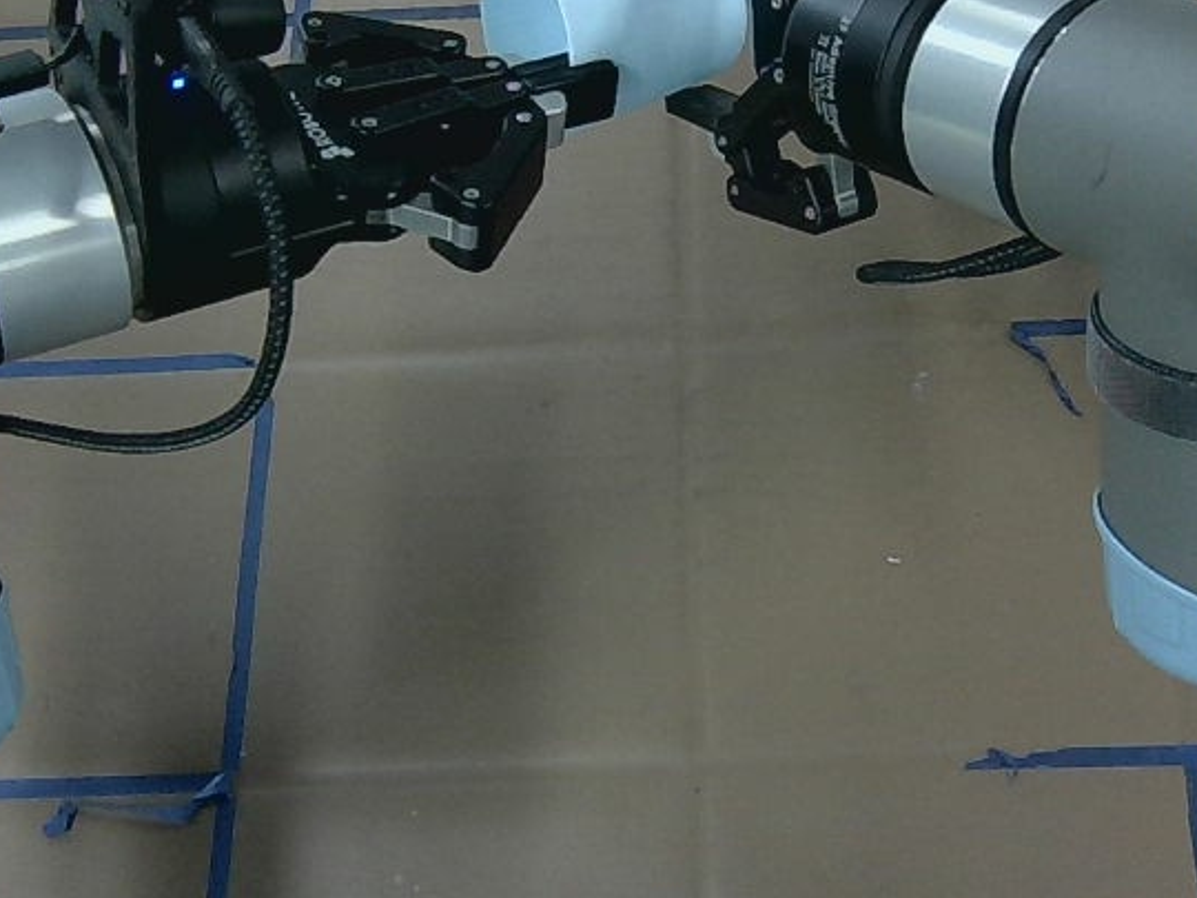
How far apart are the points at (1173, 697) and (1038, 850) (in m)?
0.106
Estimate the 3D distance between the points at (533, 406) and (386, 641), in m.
0.152
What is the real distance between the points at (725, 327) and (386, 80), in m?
0.401
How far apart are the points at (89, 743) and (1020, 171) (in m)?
0.606
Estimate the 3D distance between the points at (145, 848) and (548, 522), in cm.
26.3
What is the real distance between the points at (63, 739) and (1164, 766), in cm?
56.5
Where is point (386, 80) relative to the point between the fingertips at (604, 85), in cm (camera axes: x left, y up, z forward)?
7.1, -0.7, -4.7
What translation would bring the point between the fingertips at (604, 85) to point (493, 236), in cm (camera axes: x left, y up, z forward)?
3.3, -6.0, -6.7
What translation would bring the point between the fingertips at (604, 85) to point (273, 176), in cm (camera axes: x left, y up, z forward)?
9.5, -4.5, -9.9
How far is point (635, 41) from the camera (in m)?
0.563
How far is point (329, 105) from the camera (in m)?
0.508
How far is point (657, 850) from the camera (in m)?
0.771
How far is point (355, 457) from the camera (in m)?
0.867
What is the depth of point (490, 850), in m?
0.773
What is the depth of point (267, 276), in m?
0.480
